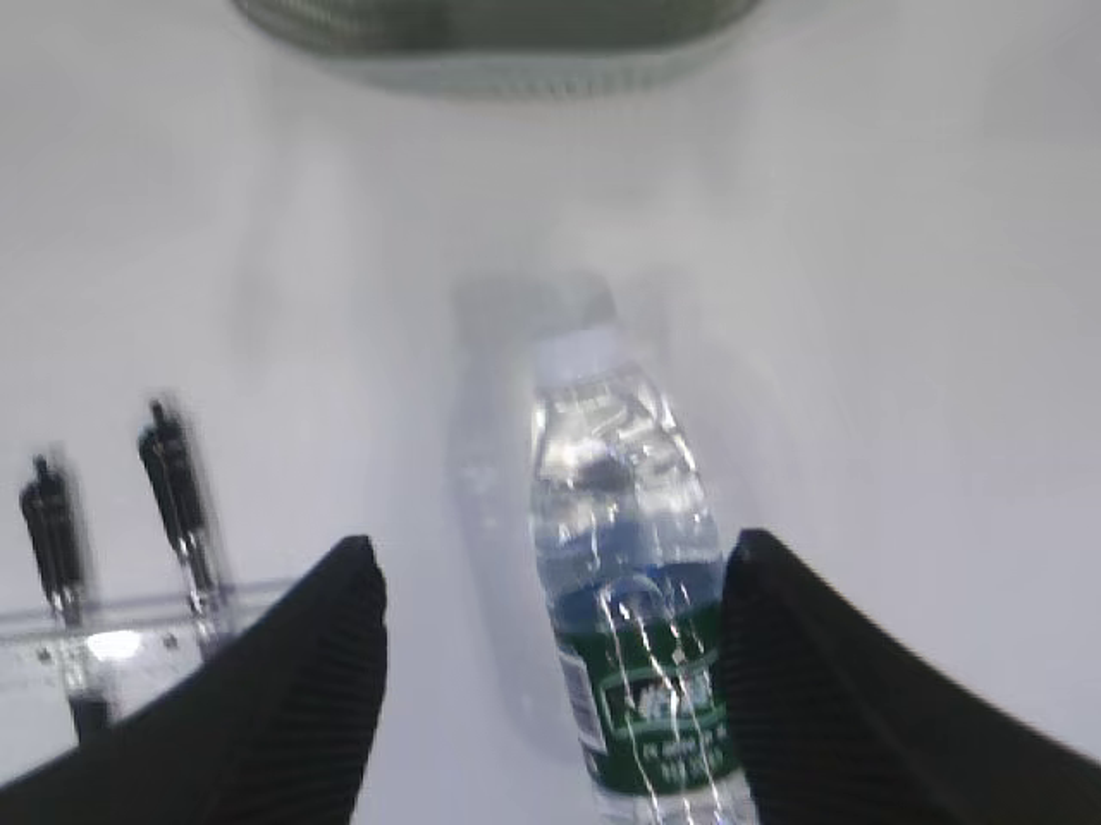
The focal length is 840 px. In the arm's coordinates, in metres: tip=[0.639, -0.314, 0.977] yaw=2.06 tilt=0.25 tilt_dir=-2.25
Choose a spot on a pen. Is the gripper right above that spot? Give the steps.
Pen: at (43, 502)
Spot straight below the gripper: (587, 351)
Gap right in the image ≈ -0.199 m
Gap up in the image ≈ -0.057 m
Image right, in the arm's axes = (cos(yaw), sin(yaw)) = (cos(2.06), sin(2.06)) = (-0.470, 0.883)
Image up, in the arm's axes = (-sin(yaw), cos(yaw)) = (-0.883, -0.470)
Move = gap right × image right + gap up × image up = -0.199 × (-0.470, 0.883) + (-0.057) × (-0.883, -0.470) = (0.144, -0.149) m
Goal = tip + move = (0.639, -0.314) + (0.144, -0.149) = (0.783, -0.463) m
Distance to move = √(0.144² + (-0.149)²) = 0.207 m
Lined up (within 0.02 m)? 0.207 ≥ 0.02, so no
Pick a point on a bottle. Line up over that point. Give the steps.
Bottle: at (625, 533)
Spot straight below the gripper: (587, 351)
Gap right in the image ≈ 0.014 m
Gap up in the image ≈ -0.053 m
Image right, in the arm's axes = (cos(yaw), sin(yaw)) = (cos(2.06), sin(2.06)) = (-0.470, 0.883)
Image up, in the arm's axes = (-sin(yaw), cos(yaw)) = (-0.883, -0.470)
Move = gap right × image right + gap up × image up = 0.014 × (-0.470, 0.883) + (-0.053) × (-0.883, -0.470) = (0.040, 0.037) m
Goal = tip + move = (0.639, -0.314) + (0.040, 0.037) = (0.679, -0.277) m
Distance to move = √(0.040² + 0.037²) = 0.054 m
Lined up before the move (within 0.02 m)? 0.054 ≥ 0.02, so no
